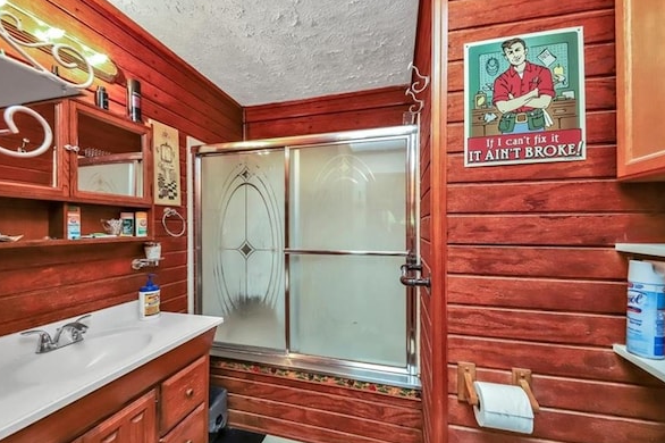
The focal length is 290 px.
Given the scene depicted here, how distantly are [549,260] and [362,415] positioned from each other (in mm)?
1403

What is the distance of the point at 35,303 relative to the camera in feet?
3.73

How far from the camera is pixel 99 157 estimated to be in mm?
1335

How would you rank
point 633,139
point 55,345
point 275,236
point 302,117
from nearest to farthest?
point 633,139
point 55,345
point 275,236
point 302,117

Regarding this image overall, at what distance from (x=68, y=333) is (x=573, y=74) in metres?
2.03

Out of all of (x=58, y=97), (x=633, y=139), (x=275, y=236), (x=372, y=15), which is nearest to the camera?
(x=633, y=139)

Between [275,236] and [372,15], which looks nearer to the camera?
[372,15]

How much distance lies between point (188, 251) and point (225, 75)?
50.9 inches

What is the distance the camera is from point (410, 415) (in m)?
1.61

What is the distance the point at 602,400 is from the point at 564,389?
0.28 feet

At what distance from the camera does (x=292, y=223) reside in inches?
81.9

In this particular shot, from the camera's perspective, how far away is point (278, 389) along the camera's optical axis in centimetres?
181

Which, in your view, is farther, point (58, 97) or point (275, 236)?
point (275, 236)

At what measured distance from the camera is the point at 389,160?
6.39 ft

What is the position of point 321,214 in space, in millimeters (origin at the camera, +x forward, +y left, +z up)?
(2095, 83, 54)

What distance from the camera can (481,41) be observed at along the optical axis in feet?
2.75

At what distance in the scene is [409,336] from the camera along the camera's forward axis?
182cm

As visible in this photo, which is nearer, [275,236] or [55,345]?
[55,345]

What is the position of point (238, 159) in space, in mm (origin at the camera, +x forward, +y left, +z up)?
(2169, 718, 471)

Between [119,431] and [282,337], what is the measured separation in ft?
3.71

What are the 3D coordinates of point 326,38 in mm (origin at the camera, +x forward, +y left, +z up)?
(1691, 41, 1071)

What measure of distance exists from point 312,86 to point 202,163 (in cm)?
104

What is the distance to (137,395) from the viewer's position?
1.10 m
